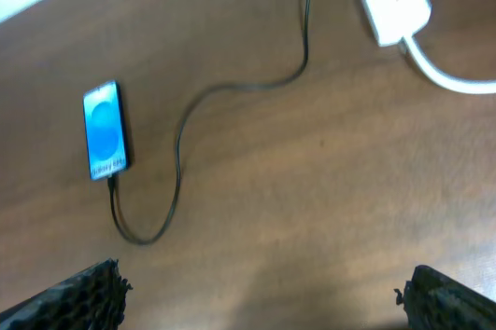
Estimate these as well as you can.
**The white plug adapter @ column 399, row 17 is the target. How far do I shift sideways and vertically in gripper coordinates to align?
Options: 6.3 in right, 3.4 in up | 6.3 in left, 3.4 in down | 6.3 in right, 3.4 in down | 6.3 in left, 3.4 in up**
6.3 in right, 3.4 in up

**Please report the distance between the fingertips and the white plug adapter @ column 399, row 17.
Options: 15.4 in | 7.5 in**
15.4 in

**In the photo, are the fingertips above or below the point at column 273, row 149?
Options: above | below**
below

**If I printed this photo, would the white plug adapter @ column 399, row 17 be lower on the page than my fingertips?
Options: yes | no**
no

